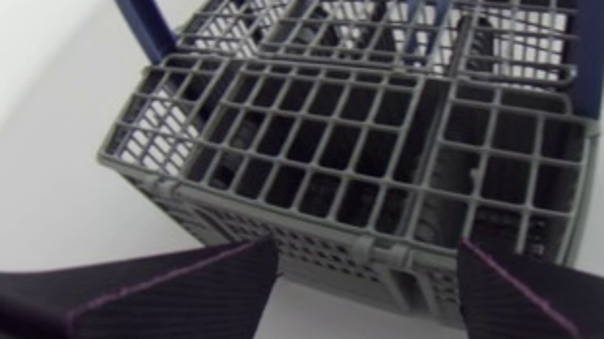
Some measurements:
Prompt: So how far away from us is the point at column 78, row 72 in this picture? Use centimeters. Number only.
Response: 52.2

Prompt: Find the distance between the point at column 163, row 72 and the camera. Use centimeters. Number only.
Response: 22.8

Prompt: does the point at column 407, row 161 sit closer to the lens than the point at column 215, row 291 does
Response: no

